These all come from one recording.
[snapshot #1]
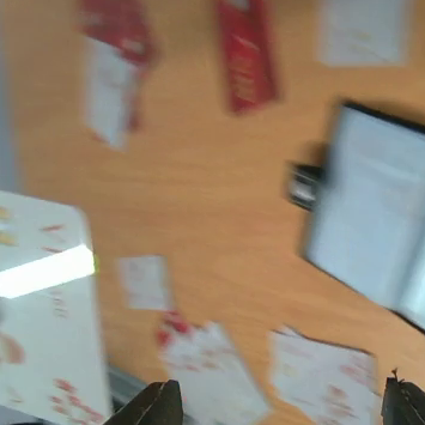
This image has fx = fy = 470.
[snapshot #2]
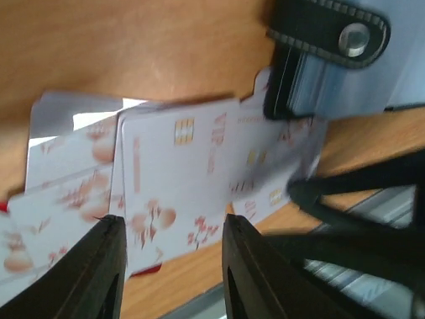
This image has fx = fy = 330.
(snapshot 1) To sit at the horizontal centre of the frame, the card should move left.
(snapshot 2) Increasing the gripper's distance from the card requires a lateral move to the right.
